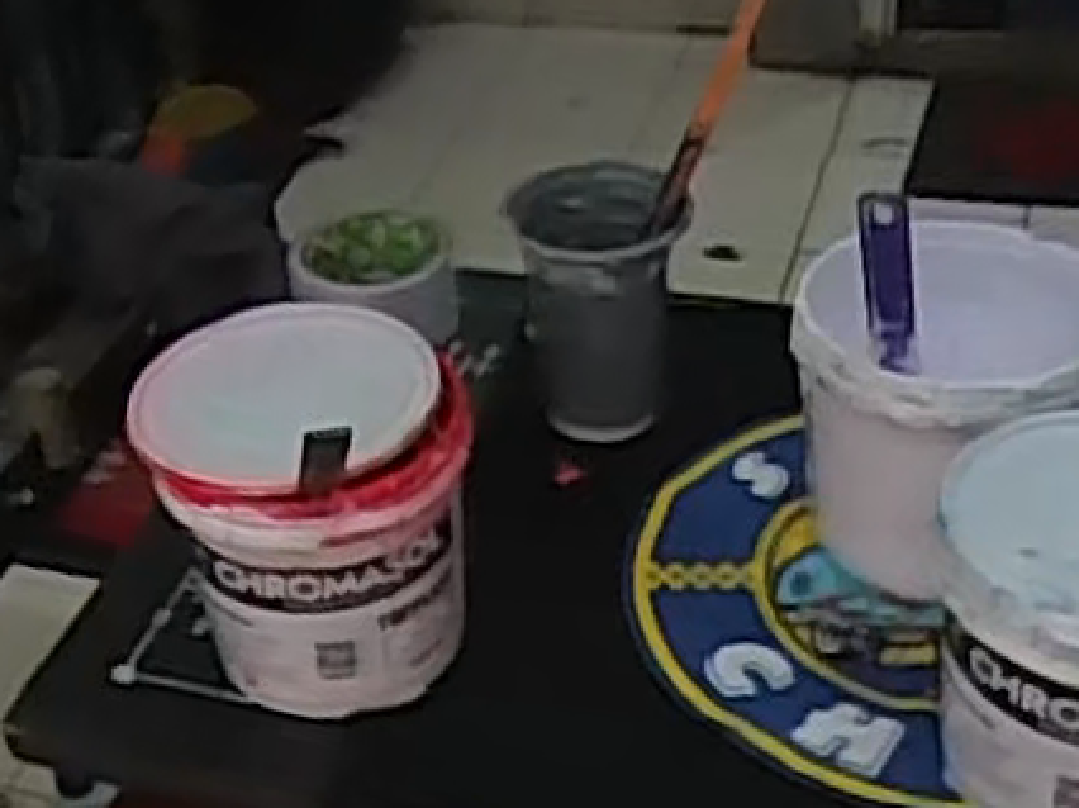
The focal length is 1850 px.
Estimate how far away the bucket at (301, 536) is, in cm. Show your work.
Edges: (298, 301), (298, 719)
Real span ≈ 17.5 cm
Span in pixels = 719 - 301 = 418 px
Depth = focal length · real span / span in pixels = 1850 · 17.5 / 418 = 77.5 cm
